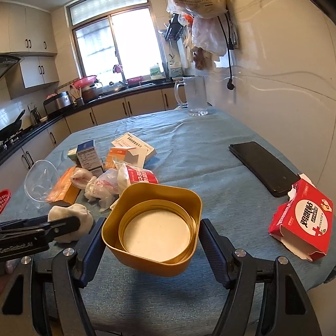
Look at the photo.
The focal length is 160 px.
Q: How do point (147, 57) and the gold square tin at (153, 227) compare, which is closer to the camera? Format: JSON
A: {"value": "gold square tin at (153, 227)"}
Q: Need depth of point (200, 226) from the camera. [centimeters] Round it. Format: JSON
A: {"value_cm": 11}
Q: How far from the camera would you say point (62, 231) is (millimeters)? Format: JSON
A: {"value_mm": 135}
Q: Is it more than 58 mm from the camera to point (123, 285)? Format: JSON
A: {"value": true}
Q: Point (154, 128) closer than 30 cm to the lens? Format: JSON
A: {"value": false}
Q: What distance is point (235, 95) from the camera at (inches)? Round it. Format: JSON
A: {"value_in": 27}
